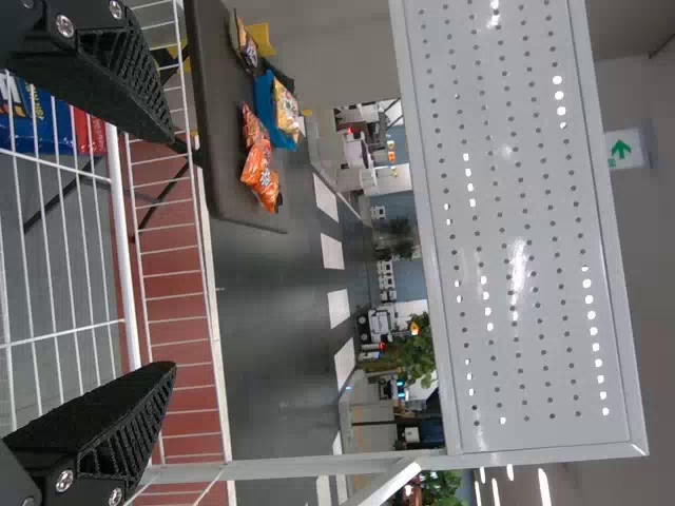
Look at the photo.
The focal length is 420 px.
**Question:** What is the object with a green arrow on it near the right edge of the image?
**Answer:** An exit sign

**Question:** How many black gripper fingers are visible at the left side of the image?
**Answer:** Two

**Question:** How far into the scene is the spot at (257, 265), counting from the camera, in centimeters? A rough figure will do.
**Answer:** 362

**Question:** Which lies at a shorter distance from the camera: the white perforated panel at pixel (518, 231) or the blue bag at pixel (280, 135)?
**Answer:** white perforated panel

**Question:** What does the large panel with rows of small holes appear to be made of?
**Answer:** Painted metal

